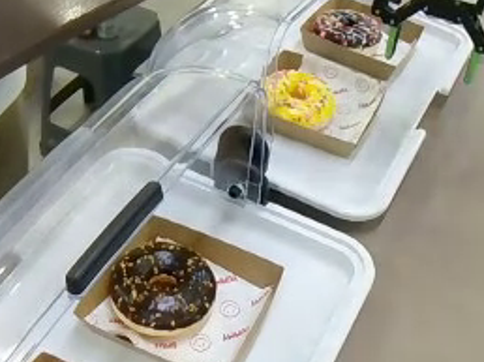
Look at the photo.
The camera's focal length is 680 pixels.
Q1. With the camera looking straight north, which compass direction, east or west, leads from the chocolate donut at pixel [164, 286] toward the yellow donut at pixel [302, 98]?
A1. east

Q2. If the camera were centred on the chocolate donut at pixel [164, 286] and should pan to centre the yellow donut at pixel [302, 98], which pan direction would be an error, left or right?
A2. left

